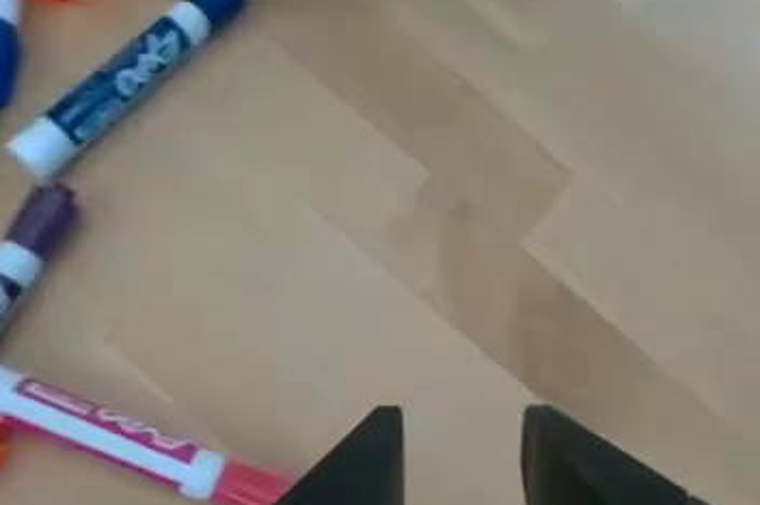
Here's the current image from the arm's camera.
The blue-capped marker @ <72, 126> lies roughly 22.3 centimetres from the fingertips.
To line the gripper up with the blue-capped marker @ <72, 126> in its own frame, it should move 13.8 centimetres left and 3.3 centimetres up.
